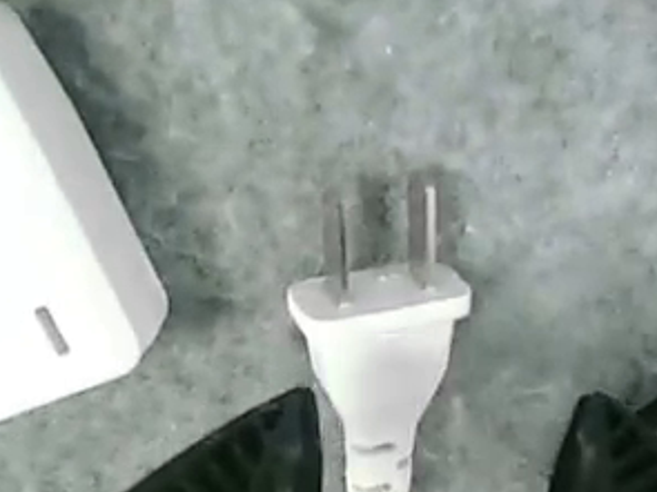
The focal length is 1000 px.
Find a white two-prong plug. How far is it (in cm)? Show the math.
Position in the image: (379, 328)
Endpoints: (315, 373), (454, 331)
Size in the image = sqrt((454 - 315)^2 + (373 - 331)^2) = 145 px
Physical size: about 2.0 cm
Distance from the camera = focal length * physical size / size in the image = 1000 * 2.0 / 145 = 13.8 cm
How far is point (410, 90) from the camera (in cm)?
13.7
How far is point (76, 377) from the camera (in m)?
0.128
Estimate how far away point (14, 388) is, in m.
0.128
